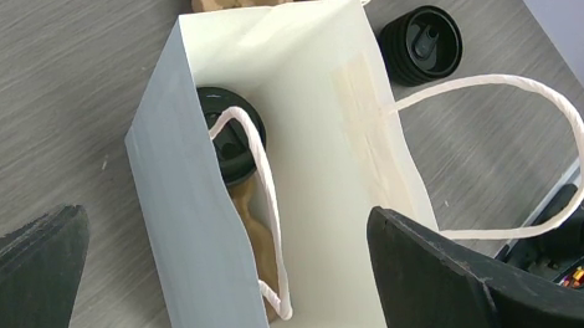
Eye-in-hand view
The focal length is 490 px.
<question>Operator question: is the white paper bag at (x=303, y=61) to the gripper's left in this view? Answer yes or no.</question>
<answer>No.</answer>
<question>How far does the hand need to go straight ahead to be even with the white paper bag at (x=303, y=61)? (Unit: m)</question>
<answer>0.191m.</answer>
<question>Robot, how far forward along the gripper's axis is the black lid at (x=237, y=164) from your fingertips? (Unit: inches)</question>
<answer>6.1in.</answer>
